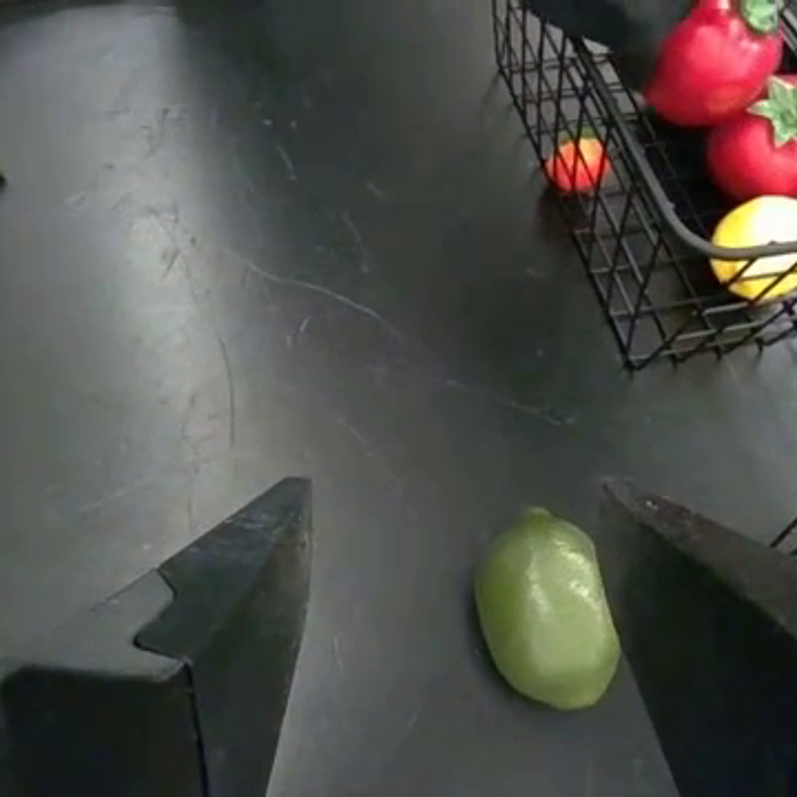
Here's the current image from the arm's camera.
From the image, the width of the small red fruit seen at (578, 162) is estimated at 0.033m.
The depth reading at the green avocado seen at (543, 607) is 0.270m.
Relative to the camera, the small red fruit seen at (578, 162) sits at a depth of 0.401m.
